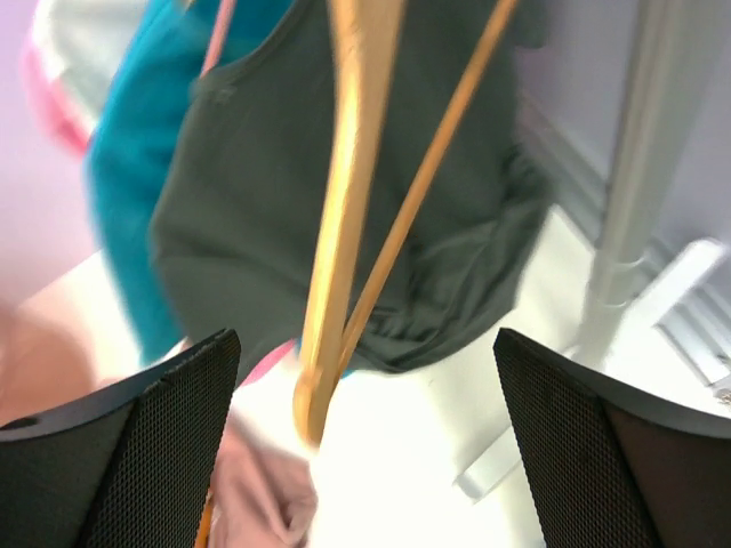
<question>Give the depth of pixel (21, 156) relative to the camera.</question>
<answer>Pixel (21, 156) lies at roughly 642 mm from the camera.</answer>
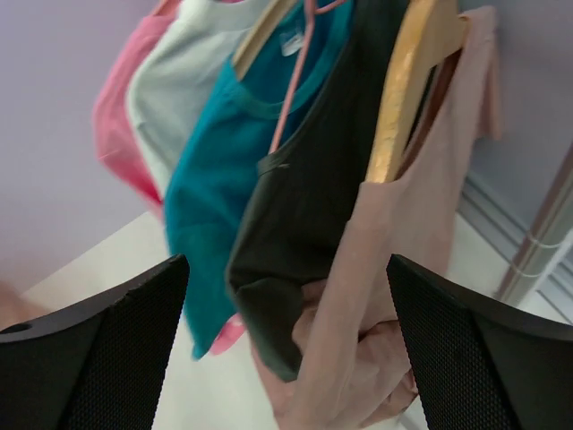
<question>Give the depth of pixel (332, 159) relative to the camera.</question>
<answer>Pixel (332, 159) lies at roughly 344 mm from the camera.</answer>
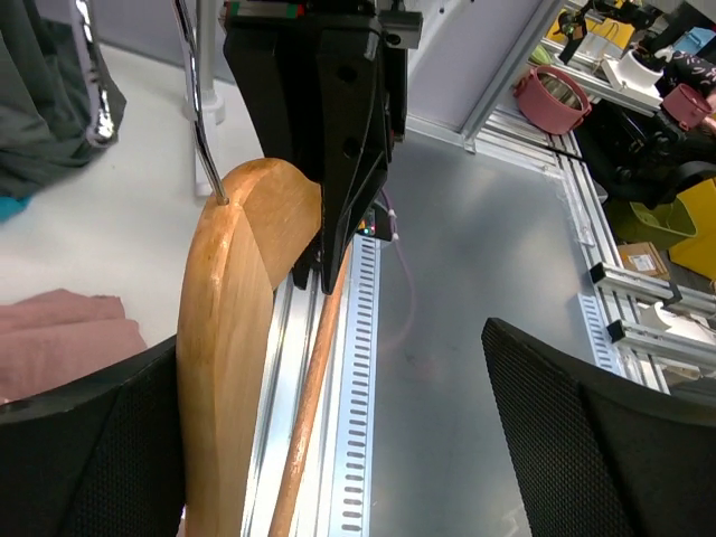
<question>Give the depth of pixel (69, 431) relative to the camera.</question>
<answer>Pixel (69, 431) lies at roughly 69 mm from the camera.</answer>
